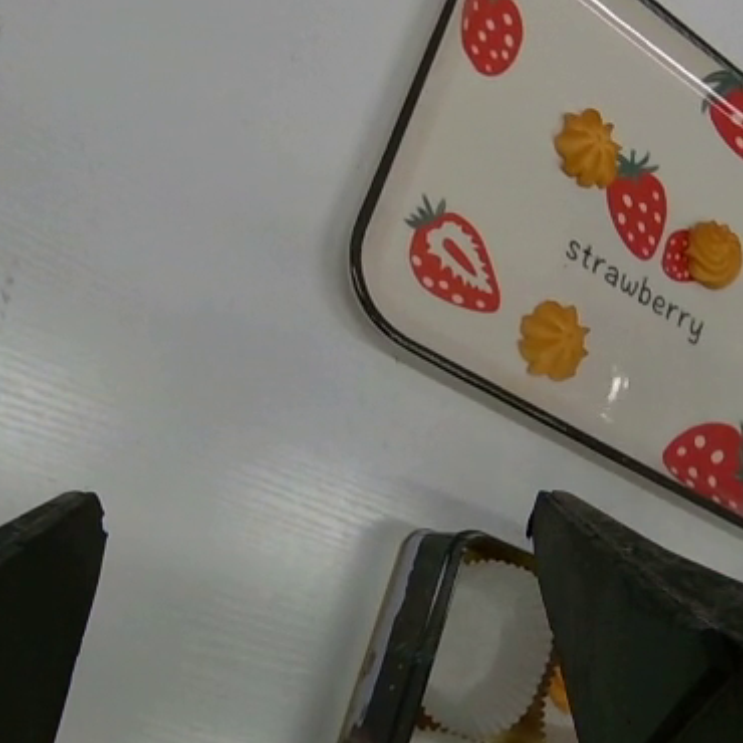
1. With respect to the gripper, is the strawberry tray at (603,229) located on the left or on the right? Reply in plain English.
The answer is right.
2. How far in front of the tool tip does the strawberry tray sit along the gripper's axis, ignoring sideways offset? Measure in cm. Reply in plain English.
Close to 28.5 cm.
